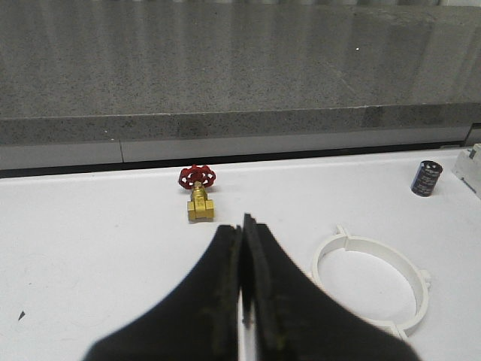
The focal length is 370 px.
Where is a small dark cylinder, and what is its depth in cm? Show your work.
Pixel: (430, 171)
Opposite edges: (418, 195), (434, 161)
Apparent size = sqrt((434 - 418)^2 + (195 - 161)^2) = 38 px
Real size: about 5.2 cm
Distance from the camera = focal length * real size / apparent size = 370 * 5.2 / 38 = 50.6 cm
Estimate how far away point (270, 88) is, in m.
0.588
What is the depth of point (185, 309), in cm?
7.2
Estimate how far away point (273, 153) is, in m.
0.597
